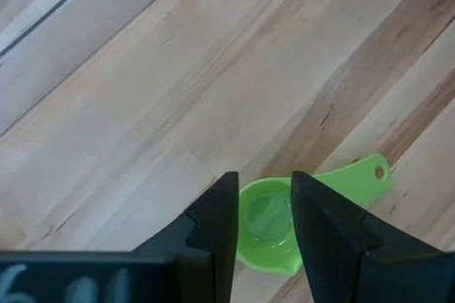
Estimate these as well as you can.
[request] need to line the fingers up with the small green plastic measuring cup, which way, left or right?
[reply] right
[request] How far in front of the tool tip does the small green plastic measuring cup sit along the tool axis, ignoring sideways offset?
[reply] 4in
[request] Would the jaws have to travel up or down in the wrist-cam image to be aimed directly at the small green plastic measuring cup?
[reply] down
